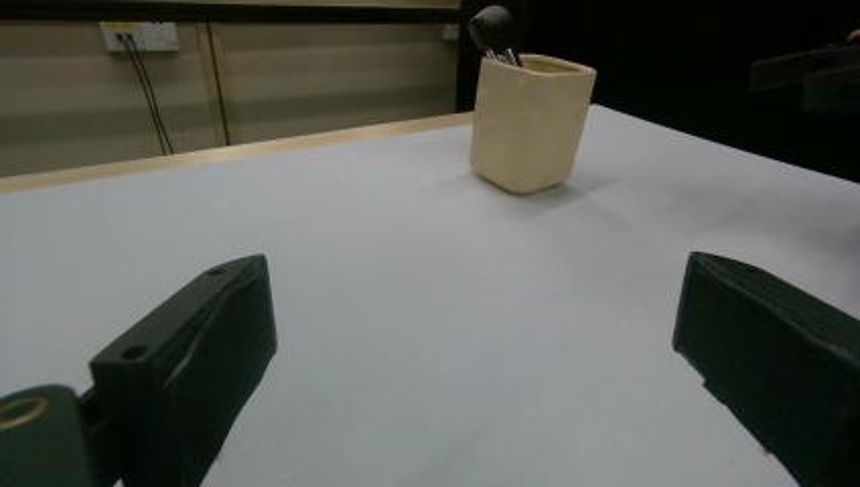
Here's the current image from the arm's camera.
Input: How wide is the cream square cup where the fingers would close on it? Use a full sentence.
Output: From the image, the width of the cream square cup is estimated at 9.6 centimeters.
